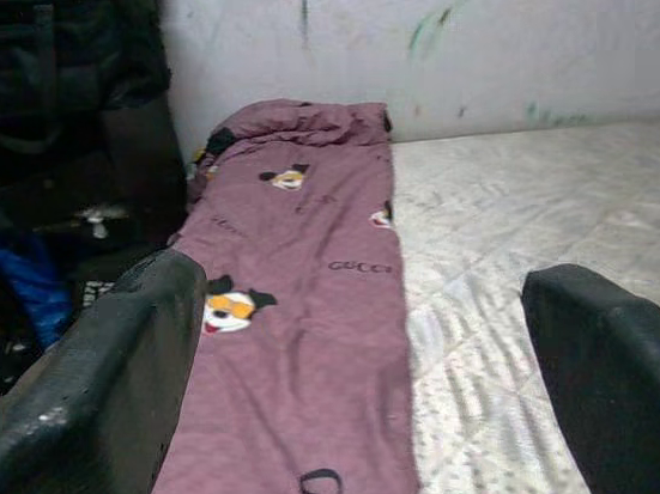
Work out whether the point at column 74, row 80 or the point at column 318, row 331 is the more distant one. Answer in a sentence.
The more distant is the point at column 74, row 80.
In terms of distance to the camera, which is greater: the point at column 308, row 493 or the point at column 455, row 370? Tell me briefly.
Farther: the point at column 455, row 370
Which is closer to the camera if you compare the point at column 510, row 351 and the point at column 212, row 475? Answer in a sentence.
The point at column 212, row 475 is closer.
Work out how far the point at column 246, row 483 is from the camera's viewpoint. Tell me briefly.
47.3cm from the camera.
Quick check: how far is the point at column 308, row 493 from the point at column 510, row 351? Answer in a sentence.
They're about 31.9cm apart.
How far apart, point to point, are the point at column 246, row 483 and the point at column 318, row 331? Tell me briefly.
About 23.3cm.
Based on this photo, what's the distance between the point at column 74, row 80 and the point at column 455, row 370? Tell me briefly.
~85.7cm
